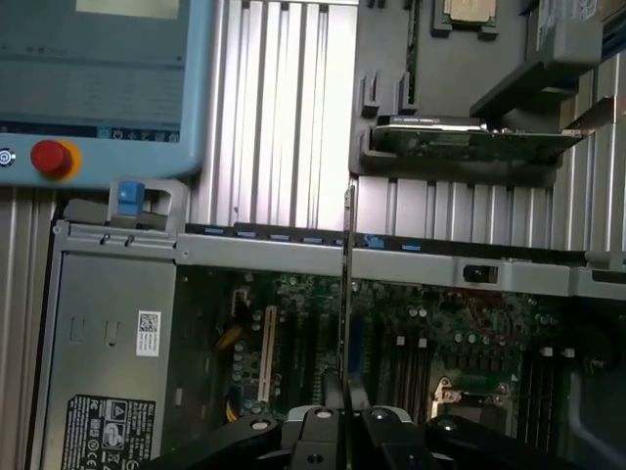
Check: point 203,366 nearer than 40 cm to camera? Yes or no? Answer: yes
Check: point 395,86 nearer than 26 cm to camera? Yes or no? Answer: no
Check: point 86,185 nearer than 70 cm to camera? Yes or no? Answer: yes
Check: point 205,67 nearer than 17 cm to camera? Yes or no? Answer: no
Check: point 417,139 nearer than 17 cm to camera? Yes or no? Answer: no
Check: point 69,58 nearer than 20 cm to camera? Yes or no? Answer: no
